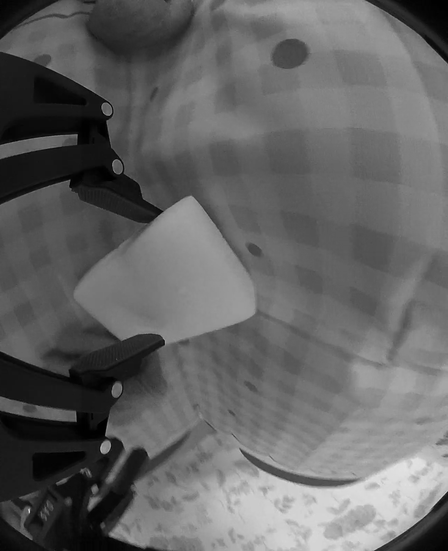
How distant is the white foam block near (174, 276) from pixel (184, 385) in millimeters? 222 mm
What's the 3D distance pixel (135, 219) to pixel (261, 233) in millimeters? 62 mm
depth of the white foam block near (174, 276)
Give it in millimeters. 103 mm
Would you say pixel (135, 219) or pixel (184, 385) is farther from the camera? Pixel (184, 385)
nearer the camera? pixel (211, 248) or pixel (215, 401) Pixel (211, 248)
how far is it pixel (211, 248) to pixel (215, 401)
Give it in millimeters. 247 mm
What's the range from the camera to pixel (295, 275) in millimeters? 94 mm
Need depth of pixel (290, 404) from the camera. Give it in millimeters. 140 mm
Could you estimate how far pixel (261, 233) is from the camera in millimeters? 94 mm
